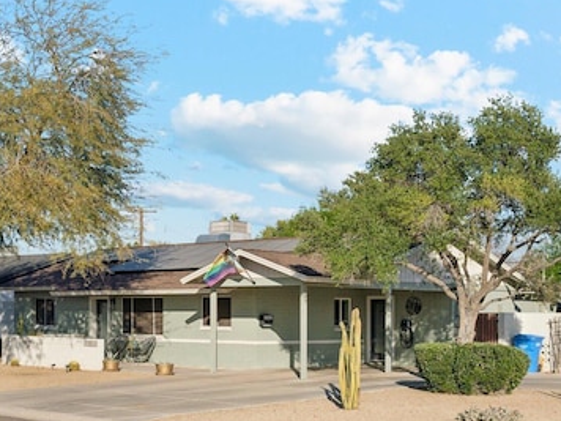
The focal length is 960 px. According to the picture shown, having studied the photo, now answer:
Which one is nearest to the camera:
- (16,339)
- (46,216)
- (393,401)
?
(393,401)

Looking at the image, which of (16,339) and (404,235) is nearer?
(404,235)

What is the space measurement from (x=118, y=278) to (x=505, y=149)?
1492cm

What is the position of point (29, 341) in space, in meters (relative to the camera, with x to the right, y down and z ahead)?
(-8.30, 4.32, 31.60)

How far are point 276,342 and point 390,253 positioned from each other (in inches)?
291

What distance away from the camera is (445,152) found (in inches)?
960

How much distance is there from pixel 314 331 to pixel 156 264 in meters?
7.14

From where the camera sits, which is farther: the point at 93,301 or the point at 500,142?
the point at 93,301

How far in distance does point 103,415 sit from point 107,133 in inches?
411

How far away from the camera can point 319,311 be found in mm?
30938

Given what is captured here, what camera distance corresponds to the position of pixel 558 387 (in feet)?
83.4

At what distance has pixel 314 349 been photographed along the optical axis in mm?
30590

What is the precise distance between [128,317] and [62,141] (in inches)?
343

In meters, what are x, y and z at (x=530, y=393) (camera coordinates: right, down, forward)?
(5.90, 4.32, 23.17)

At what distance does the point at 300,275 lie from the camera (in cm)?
2660

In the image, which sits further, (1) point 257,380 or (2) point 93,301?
(2) point 93,301

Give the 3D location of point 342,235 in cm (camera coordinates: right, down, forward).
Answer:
(156, 63, 2436)

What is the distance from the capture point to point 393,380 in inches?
1039

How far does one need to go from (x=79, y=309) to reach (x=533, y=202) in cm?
1790

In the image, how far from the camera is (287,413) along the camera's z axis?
61.6 feet

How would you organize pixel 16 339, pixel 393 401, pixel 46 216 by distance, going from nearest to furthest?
pixel 393 401 < pixel 46 216 < pixel 16 339

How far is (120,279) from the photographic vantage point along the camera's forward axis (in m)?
32.8

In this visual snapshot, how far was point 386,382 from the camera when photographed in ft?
84.9
